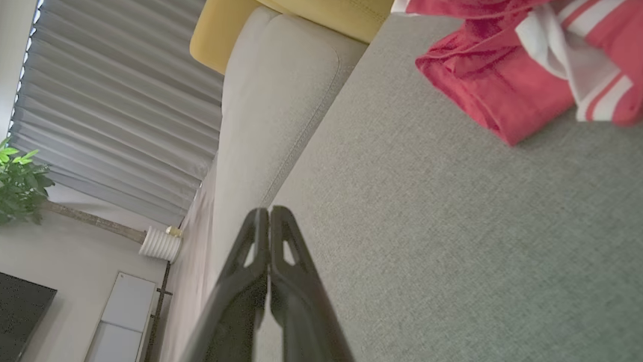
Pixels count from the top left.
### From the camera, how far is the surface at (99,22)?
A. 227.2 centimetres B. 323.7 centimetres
B

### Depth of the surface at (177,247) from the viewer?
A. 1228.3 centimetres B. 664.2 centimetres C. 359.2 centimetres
C

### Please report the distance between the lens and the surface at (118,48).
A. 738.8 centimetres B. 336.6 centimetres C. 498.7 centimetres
B

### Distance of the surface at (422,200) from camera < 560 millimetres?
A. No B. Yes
B

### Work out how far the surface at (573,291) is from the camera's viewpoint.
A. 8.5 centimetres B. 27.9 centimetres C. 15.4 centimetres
C

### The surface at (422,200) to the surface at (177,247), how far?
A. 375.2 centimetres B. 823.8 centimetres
A

